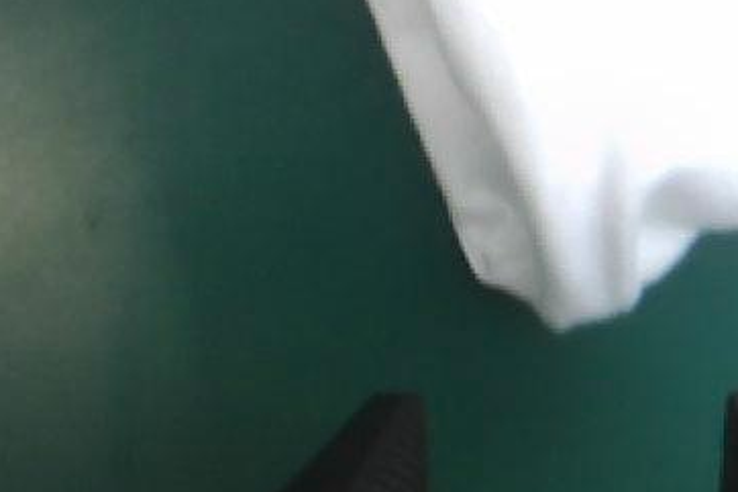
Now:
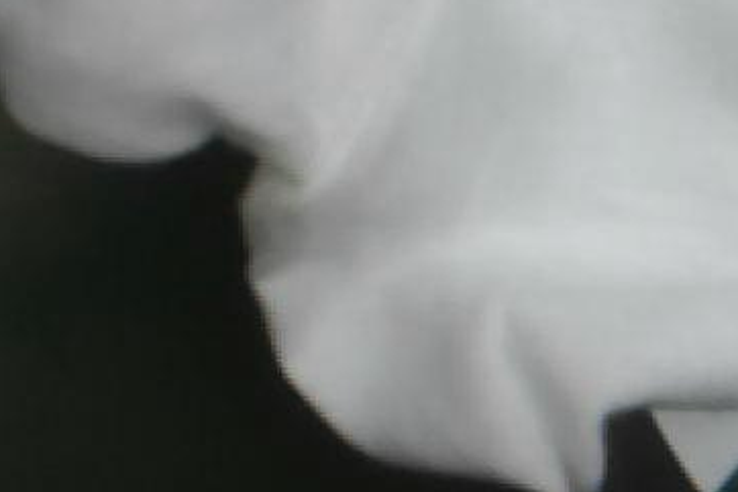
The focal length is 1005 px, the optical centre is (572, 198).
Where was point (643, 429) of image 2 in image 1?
on the gripper
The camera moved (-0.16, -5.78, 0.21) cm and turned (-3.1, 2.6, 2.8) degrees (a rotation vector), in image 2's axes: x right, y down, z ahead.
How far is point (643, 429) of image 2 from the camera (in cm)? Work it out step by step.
In image 1: it moves with the camera, so can't triangulate
Estimated depth ≈ 10.4 cm
